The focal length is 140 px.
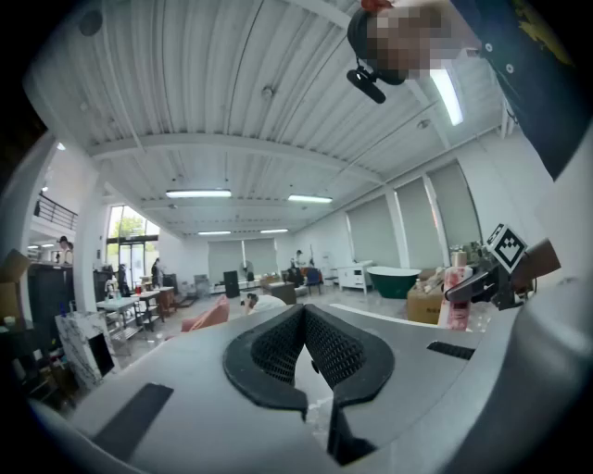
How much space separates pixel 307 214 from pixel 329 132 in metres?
3.221

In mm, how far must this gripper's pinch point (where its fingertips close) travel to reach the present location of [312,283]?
4374

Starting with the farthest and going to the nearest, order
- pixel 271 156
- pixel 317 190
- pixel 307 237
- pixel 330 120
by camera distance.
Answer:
pixel 307 237
pixel 317 190
pixel 271 156
pixel 330 120

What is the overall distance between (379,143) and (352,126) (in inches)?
21.91

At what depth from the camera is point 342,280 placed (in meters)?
4.154

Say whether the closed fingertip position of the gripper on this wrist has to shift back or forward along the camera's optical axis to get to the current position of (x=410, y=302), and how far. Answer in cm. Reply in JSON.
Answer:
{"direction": "forward", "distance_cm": 149.4}

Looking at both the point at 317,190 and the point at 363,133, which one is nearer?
the point at 363,133

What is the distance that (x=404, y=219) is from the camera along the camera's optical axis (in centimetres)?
306.3

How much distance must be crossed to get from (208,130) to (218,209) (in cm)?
267.1

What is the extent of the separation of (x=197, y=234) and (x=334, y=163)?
5130 mm

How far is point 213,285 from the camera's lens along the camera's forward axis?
4.238 meters

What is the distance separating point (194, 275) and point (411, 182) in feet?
23.530

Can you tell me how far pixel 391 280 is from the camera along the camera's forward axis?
8.534ft

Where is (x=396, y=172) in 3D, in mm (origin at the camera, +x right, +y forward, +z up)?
(2207, 2713, 1501)

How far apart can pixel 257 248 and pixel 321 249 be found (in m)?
2.554

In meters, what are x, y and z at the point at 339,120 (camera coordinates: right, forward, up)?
(0.561, 1.644, 1.688)

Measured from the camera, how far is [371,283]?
347.1 centimetres

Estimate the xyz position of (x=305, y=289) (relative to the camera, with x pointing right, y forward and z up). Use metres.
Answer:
(0.153, 4.434, -1.711)

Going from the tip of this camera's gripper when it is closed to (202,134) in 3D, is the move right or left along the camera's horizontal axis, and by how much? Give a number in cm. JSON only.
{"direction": "left", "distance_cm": 145.4}

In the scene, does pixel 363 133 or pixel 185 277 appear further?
pixel 185 277

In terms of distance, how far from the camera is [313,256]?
597.2 cm

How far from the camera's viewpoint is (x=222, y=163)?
88.41 inches

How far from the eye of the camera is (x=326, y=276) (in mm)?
5202

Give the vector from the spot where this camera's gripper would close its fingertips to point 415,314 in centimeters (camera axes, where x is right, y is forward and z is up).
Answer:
(157.6, 135.7, -101.3)

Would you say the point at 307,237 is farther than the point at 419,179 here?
Yes

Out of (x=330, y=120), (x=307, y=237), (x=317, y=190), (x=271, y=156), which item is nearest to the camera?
(x=330, y=120)

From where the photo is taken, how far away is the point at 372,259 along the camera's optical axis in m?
3.835
